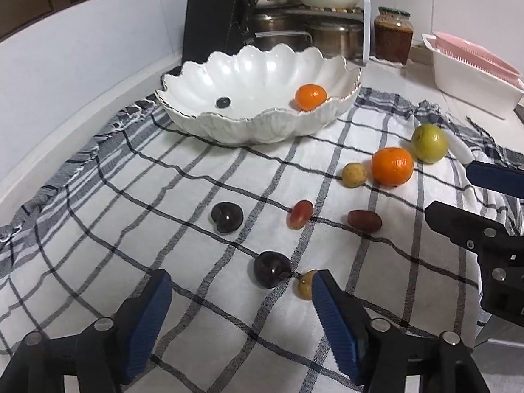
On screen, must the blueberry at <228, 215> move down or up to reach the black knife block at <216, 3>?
up
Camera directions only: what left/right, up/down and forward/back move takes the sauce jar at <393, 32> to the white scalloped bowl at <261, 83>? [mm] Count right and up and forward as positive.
-319, -192, -8
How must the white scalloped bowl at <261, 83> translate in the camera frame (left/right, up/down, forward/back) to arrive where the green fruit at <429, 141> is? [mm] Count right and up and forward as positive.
+177, -140, -187
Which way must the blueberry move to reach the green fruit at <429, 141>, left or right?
right
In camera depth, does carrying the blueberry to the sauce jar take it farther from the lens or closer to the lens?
farther
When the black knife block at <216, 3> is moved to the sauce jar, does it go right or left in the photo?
right
